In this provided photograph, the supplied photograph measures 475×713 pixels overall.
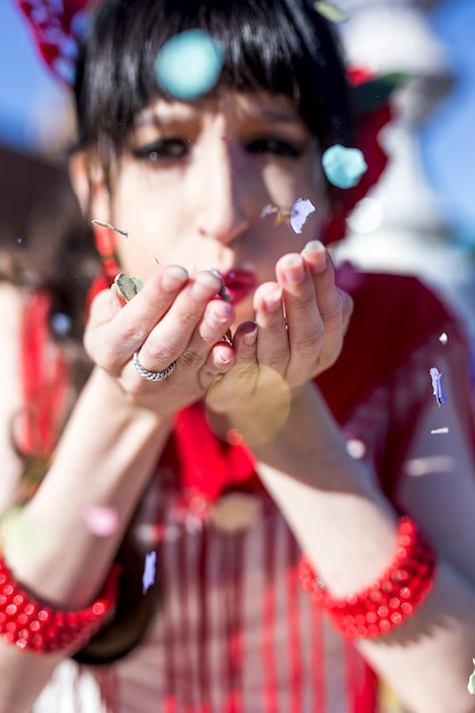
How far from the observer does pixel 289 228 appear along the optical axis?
1.45ft

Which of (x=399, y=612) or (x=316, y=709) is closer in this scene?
(x=399, y=612)

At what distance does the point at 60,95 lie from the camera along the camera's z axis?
662mm

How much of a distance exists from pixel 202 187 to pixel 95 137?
163 millimetres

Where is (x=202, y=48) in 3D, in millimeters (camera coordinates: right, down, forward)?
(-27, -236, 500)

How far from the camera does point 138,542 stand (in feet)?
2.03

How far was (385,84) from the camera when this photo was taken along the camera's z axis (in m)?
0.64

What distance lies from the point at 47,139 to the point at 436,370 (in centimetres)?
66

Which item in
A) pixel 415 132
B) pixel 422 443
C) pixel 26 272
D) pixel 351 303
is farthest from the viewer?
pixel 415 132

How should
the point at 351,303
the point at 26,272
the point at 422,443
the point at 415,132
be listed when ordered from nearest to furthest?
the point at 351,303 < the point at 422,443 < the point at 26,272 < the point at 415,132

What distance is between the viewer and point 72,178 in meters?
0.67

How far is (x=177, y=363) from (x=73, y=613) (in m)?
0.23

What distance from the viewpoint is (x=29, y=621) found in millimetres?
456

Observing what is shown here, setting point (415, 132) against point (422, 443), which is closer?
point (422, 443)

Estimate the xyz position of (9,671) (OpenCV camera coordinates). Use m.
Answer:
(-0.16, 0.22, 0.45)

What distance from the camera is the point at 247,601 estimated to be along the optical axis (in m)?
0.65

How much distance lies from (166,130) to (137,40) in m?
0.10

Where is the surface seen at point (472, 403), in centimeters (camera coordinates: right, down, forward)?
(23, 5, 63)

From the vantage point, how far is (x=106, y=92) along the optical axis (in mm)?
525

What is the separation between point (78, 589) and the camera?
478 mm

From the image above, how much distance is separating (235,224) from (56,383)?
31cm

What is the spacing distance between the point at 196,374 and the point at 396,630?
247 mm

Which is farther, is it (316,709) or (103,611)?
(316,709)
